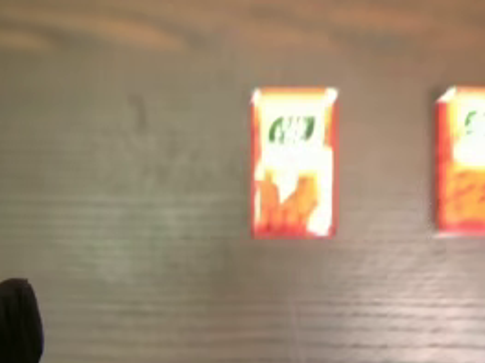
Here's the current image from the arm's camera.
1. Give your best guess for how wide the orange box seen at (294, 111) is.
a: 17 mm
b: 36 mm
b
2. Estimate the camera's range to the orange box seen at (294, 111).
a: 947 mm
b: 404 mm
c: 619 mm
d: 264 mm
d
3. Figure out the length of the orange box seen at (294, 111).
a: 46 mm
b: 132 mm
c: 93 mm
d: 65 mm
d
